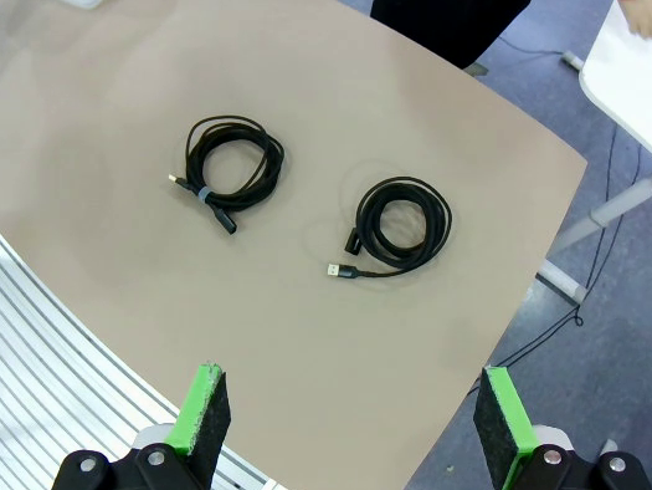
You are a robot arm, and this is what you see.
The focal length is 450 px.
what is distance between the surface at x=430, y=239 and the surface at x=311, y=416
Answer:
24.9 centimetres
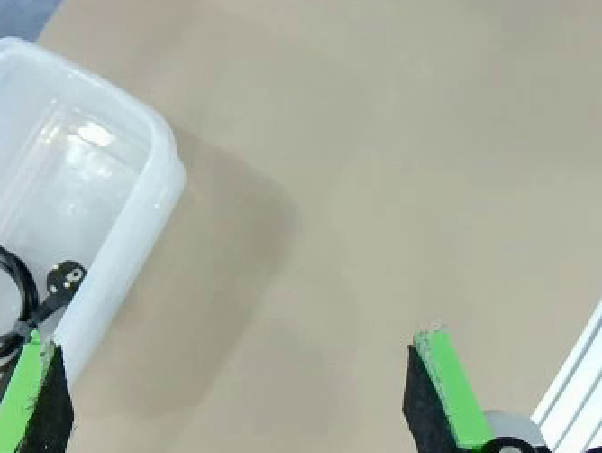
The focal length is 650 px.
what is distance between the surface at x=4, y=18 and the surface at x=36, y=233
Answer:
140.5 centimetres
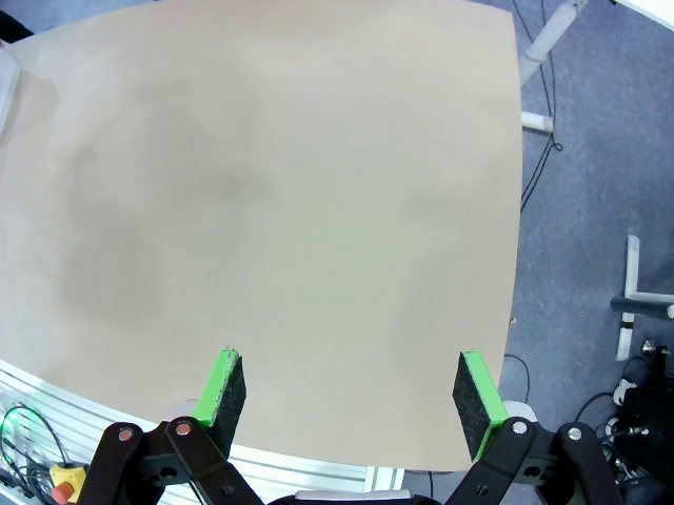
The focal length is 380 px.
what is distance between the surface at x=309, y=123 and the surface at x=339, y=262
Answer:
16.3 centimetres
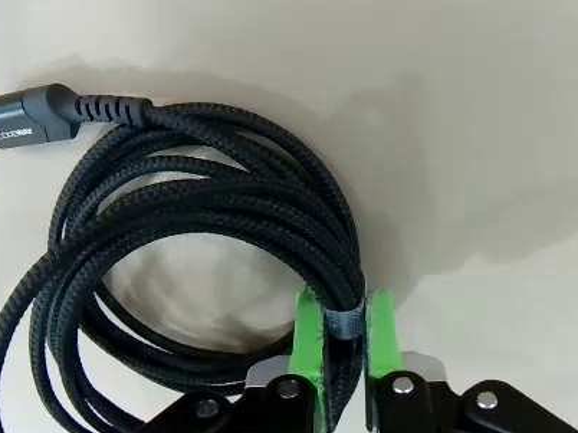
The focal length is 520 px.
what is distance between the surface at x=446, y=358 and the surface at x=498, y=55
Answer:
10.7 centimetres
